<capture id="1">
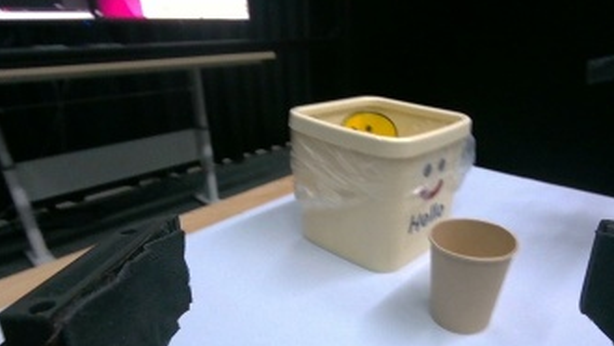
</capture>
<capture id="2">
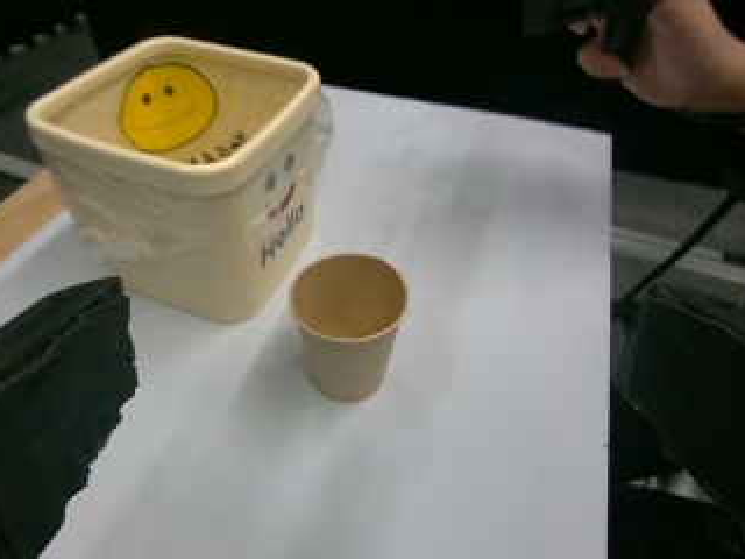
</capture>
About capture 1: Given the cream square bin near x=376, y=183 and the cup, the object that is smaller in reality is the cup.
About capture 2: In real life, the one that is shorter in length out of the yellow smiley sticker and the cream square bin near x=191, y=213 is the yellow smiley sticker.
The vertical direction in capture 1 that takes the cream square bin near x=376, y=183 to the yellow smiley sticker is up.
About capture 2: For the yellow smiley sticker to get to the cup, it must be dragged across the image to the right.
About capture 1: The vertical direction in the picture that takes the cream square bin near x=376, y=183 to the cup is down.
